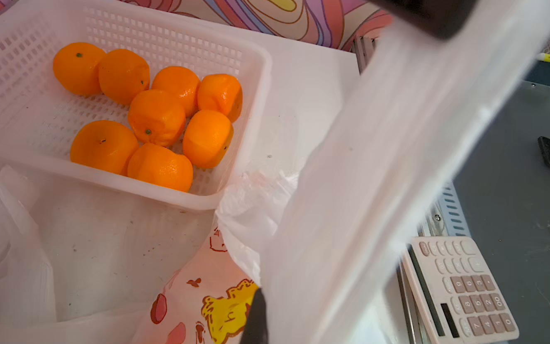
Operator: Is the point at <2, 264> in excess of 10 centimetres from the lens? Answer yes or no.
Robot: yes
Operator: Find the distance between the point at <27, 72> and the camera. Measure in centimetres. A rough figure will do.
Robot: about 36 centimetres
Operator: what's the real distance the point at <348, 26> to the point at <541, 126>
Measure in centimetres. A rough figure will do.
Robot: about 47 centimetres
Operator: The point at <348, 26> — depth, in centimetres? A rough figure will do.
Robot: about 65 centimetres
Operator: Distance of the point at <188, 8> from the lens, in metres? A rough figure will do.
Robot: about 0.63 metres
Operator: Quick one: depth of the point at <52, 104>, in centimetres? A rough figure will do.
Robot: about 40 centimetres
